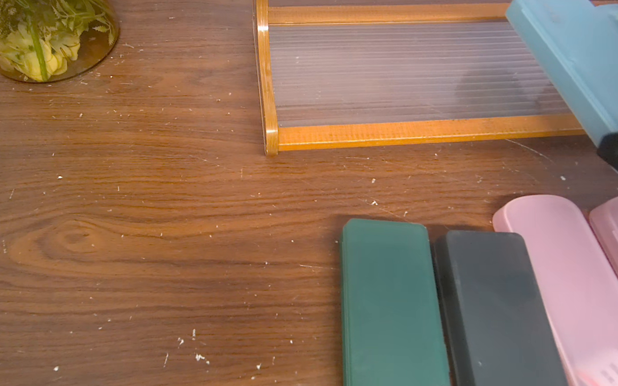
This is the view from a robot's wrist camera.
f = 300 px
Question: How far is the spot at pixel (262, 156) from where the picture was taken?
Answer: 30.4 centimetres.

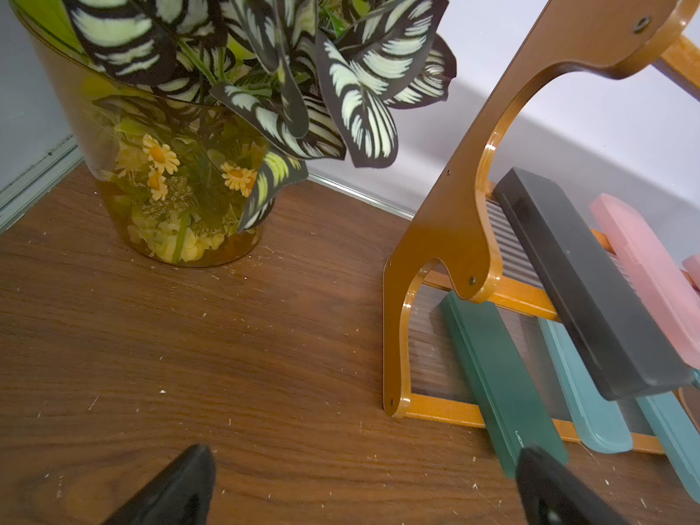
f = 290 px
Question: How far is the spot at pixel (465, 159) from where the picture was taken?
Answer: 25.8 centimetres.

